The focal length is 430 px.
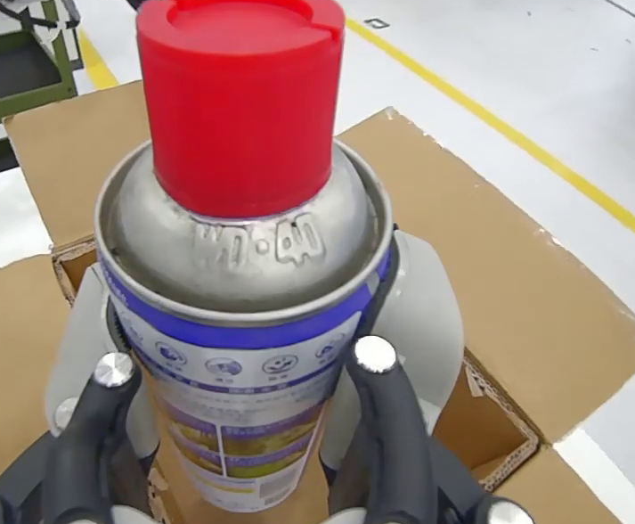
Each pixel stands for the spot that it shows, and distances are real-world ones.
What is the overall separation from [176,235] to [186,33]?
32mm

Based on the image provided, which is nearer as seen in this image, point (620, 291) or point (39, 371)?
point (39, 371)

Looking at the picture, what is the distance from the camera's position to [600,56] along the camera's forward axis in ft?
8.470

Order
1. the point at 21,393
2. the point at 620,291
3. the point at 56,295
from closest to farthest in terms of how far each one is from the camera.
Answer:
1. the point at 21,393
2. the point at 56,295
3. the point at 620,291

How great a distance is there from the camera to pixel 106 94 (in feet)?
1.130

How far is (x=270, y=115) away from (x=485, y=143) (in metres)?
1.976

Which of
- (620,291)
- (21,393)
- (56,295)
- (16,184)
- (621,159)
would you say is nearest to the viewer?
(21,393)

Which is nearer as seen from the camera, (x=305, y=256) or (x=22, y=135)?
(x=305, y=256)

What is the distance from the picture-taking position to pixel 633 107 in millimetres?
2241

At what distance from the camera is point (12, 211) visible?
50.6 cm

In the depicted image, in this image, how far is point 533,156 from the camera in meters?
1.841

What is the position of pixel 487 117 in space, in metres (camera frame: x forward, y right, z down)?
(1.978, 0.747, -0.646)

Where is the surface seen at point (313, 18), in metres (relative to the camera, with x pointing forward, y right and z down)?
(0.064, -0.001, -0.037)

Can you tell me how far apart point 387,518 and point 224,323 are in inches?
1.51

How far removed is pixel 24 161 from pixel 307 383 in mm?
334

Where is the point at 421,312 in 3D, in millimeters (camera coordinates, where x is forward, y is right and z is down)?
(94, 21, 11)

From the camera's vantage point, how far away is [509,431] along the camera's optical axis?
30.2 cm

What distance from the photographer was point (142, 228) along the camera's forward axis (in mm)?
74

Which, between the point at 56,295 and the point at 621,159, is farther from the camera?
the point at 621,159

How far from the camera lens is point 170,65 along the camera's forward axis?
0.186ft

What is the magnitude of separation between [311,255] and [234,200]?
0.054 feet

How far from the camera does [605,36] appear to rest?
277.9cm

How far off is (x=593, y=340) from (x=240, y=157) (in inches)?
13.10
